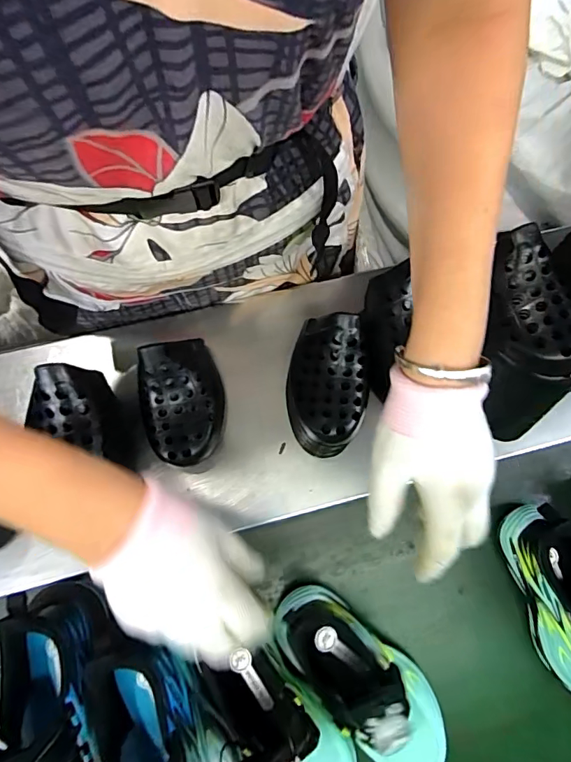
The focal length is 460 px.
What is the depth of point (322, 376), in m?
0.41
